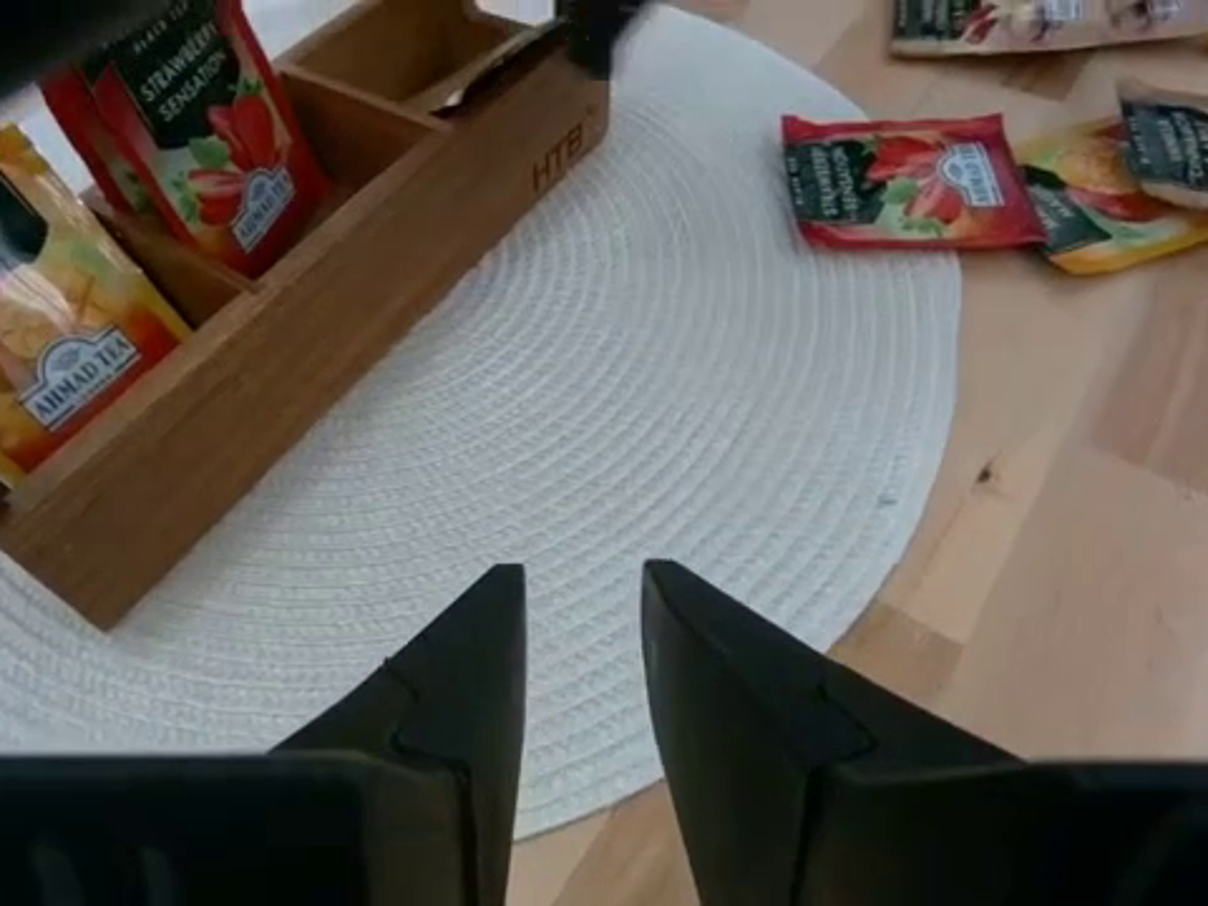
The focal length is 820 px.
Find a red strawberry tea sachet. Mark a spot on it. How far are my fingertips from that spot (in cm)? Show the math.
Where the fingertips would meet: at (590, 604), depth ≈ 11.0 cm
Red strawberry tea sachet: at (897, 184), depth ≈ 27.4 cm
Forward = object depth − fingertip depth = 27.4 − 11.0 = 16.4 cm
Right of the fingertips ≈ 11.9 cm
Down from the fingertips ≈ -11.3 cm
Straight-line distance = √(forward² + right² + down²) = √(16.4² + 11.9² + (-11.3)²) = 23.2 cm
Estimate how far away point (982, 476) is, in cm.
22.0
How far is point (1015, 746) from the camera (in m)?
0.18
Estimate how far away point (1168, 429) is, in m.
0.22
